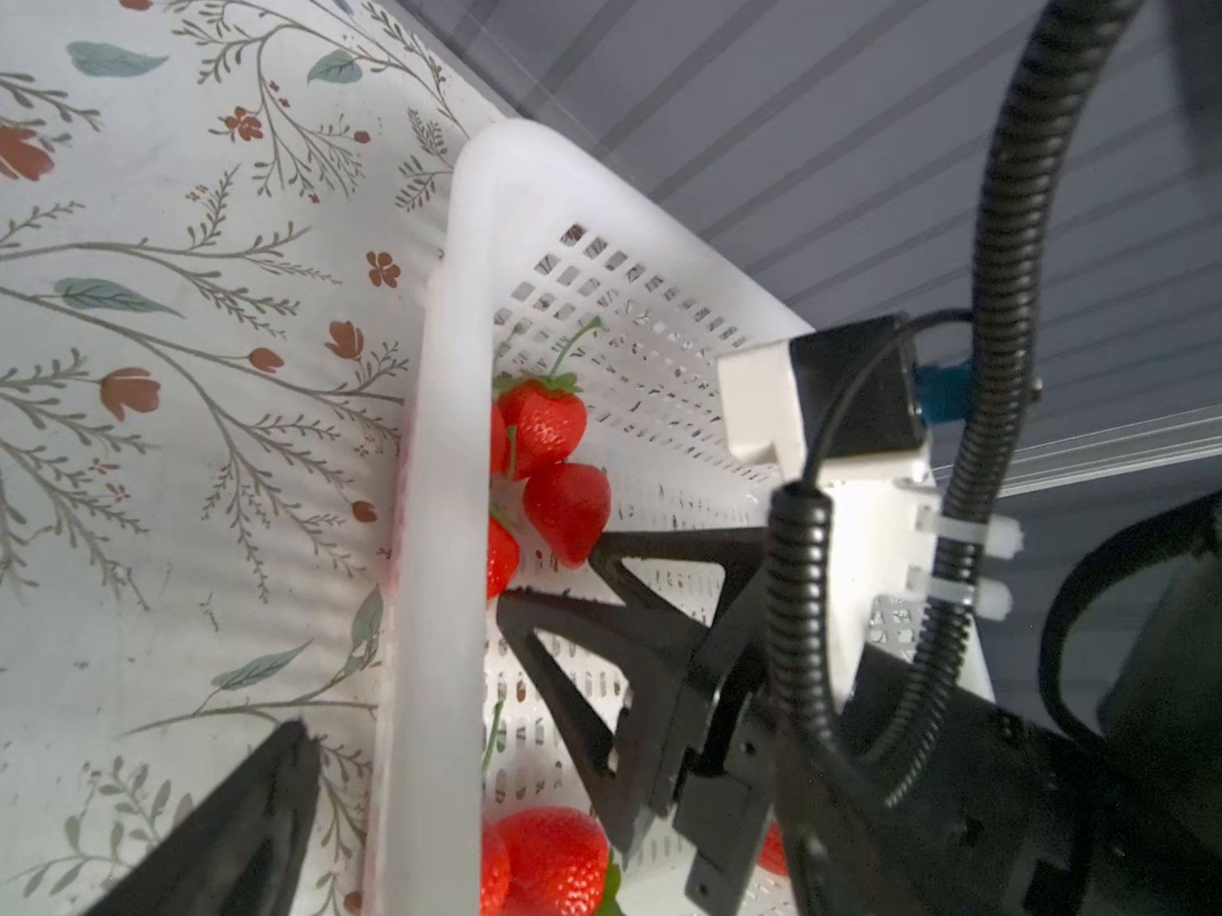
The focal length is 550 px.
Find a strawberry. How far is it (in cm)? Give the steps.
Pixel: (575, 533)
Opposite edges: (543, 467), (598, 538)
Size in pixels = √((598 - 543)² + (538 - 467)²) = 90 px
Physical size ≈ 3.6 cm
Depth = focal length × physical size / size in pixels = 550 × 3.6 / 90 = 22.0 cm
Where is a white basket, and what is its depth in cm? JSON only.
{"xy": [564, 250], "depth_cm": 20.3}
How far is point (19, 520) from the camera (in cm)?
14.3
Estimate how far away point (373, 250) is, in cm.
24.0
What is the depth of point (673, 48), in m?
0.33
